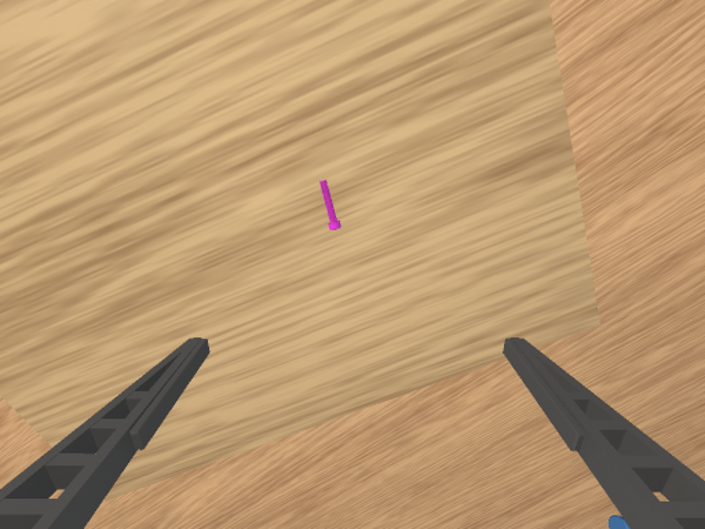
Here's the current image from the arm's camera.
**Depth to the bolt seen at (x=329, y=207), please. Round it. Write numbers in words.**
Sixteen centimetres.

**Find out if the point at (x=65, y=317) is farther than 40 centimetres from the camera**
No.

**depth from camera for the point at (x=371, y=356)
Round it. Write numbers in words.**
Nineteen centimetres.

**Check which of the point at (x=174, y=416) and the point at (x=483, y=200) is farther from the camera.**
The point at (x=174, y=416).

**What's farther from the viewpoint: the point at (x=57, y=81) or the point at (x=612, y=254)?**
The point at (x=612, y=254).

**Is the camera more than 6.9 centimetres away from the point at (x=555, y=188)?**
Yes.

